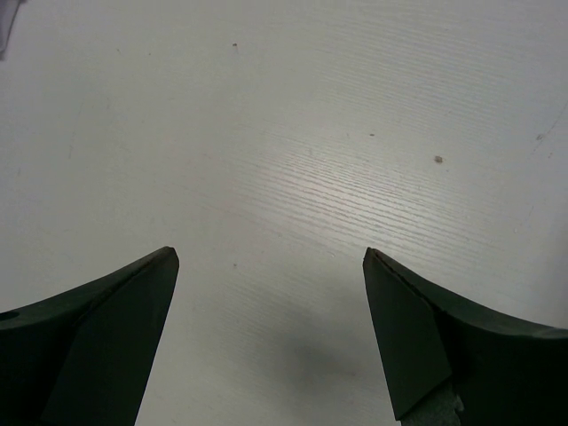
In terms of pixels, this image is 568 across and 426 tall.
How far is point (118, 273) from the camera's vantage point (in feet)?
0.356

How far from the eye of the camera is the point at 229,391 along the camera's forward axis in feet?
0.947

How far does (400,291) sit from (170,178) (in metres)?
0.262

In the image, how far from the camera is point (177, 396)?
29.8cm

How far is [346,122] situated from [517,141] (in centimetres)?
12.9

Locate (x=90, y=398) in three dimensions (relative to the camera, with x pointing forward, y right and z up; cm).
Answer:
(8.4, -4.8, -4.4)

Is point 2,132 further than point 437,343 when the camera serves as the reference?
Yes

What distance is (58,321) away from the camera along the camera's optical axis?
0.072 meters

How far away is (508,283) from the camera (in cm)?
25.1

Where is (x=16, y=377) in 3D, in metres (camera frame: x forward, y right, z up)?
(0.061, -0.048, -0.028)

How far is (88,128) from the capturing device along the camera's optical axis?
1.126 feet

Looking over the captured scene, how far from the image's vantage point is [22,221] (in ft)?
1.151

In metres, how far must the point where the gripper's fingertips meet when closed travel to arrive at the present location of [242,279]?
0.152

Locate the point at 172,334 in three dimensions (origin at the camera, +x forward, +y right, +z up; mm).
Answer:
(304, -98, -102)

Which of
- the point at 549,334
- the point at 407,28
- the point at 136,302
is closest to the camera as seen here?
the point at 549,334

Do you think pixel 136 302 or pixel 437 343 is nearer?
pixel 437 343

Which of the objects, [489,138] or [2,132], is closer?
[489,138]

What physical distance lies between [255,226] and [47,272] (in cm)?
21.8

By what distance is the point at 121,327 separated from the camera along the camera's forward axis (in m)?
0.099

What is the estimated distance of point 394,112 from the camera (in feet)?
0.921

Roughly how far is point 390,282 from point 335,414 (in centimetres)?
20.3

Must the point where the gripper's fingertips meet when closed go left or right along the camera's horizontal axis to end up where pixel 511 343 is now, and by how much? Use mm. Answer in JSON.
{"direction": "right", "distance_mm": 42}

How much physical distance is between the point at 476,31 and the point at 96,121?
350 millimetres

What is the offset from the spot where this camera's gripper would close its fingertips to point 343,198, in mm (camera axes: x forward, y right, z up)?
(134, 55, 33)

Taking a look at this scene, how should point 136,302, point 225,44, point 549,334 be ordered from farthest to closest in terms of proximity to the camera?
point 225,44, point 136,302, point 549,334

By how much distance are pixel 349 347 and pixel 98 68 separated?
0.355 meters

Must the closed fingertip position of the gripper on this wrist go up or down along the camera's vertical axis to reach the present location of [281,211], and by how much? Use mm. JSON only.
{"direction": "up", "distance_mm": 22}
